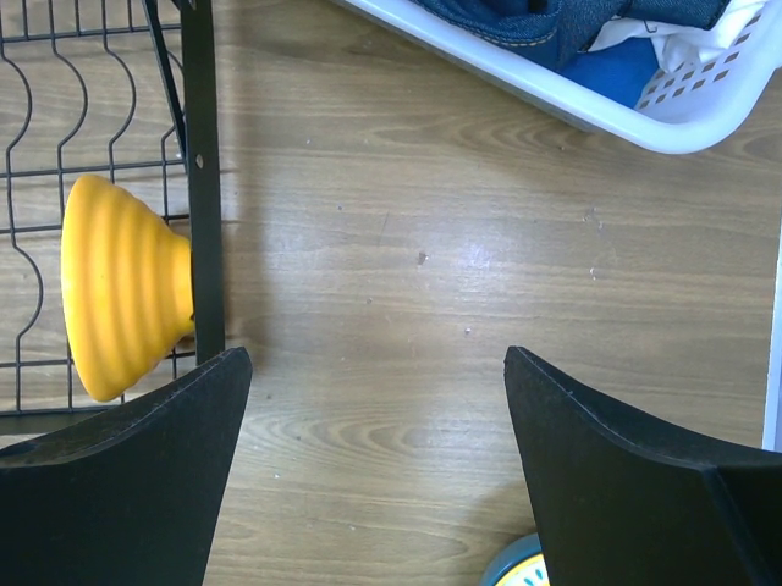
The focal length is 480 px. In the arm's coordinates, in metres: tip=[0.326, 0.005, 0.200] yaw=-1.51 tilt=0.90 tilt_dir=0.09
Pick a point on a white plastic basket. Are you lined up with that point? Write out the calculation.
White plastic basket: pixel (690, 109)
Going straight down, the gripper lands at: (396, 330)
Error right in the picture ≈ 0.153 m
Error up in the picture ≈ 0.114 m
Picture right, in the arm's axes = (cos(yaw), sin(yaw)) = (cos(-1.51), sin(-1.51)) = (0.061, -0.998)
Picture up, in the arm's axes = (-sin(yaw), cos(yaw)) = (0.998, 0.061)
Move = error right * picture right + error up * picture up = 0.153 * (0.061, -0.998) + 0.114 * (0.998, 0.061) = (0.123, -0.146) m
New position = tip + move = (0.326, 0.005) + (0.123, -0.146) = (0.449, -0.141) m
Distance to move = sqrt(0.123^2 + (-0.146)^2) = 0.191 m
Lined up (within 0.02 m)? 0.191 >= 0.02, so no
